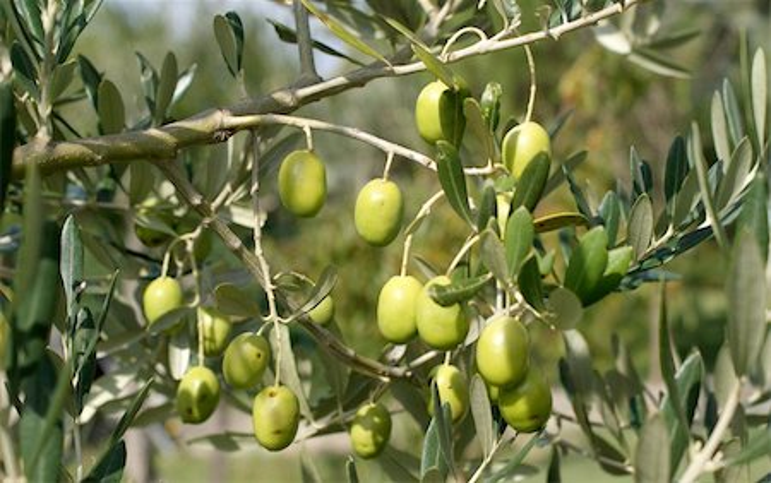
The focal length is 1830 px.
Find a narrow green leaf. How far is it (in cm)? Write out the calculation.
Pixel: (669, 360)
Edges: (662, 281), (682, 427)
Apparent size = √((682 − 662)² + (427 − 281)²) = 147 px
Real size ≈ 4.1 cm
Depth = focal length × real size / apparent size = 1830 × 4.1 / 147 = 51.0 cm
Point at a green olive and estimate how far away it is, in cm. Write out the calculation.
Pixel: (439, 319)
Edges: (425, 285), (451, 348)
Apparent size = √((451 − 425)² + (348 − 285)²) = 68 px
Real size ≈ 2.2 cm
Depth = focal length × real size / apparent size = 1830 × 2.2 / 68 = 59.2 cm
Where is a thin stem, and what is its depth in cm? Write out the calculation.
Pixel: (280, 298)
Edges: (156, 165), (413, 377)
Apparent size = √((413 − 156)² + (377 − 165)²) = 333 px
Real size ≈ 11.8 cm
Depth = focal length × real size / apparent size = 1830 × 11.8 / 333 = 64.8 cm
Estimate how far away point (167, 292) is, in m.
0.725
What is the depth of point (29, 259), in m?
0.454
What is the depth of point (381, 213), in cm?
63.5
